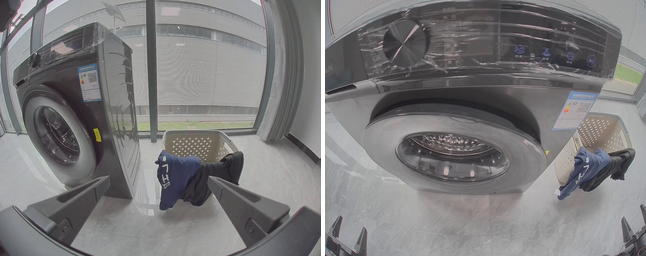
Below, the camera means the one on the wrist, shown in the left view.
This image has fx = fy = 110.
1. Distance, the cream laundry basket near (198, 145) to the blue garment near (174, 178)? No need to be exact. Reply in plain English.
approx 34 cm
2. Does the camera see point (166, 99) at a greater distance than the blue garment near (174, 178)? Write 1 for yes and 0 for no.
1
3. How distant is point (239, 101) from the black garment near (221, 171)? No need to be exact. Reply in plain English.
Approximately 112 cm.
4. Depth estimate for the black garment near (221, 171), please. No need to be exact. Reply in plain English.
Maybe 42 cm.
